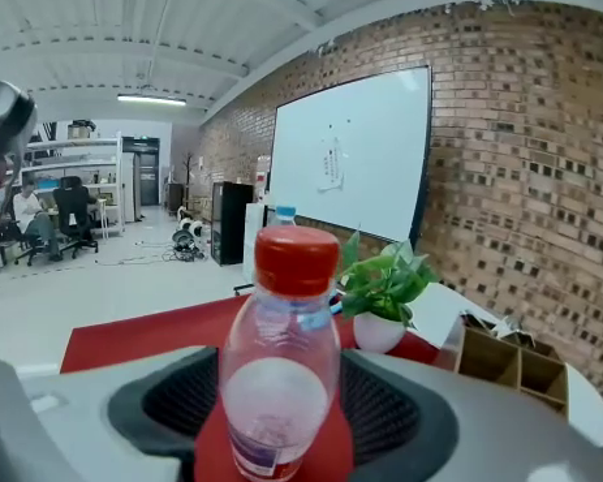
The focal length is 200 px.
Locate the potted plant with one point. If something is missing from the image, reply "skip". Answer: (382,292)
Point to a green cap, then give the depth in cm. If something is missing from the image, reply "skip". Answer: skip
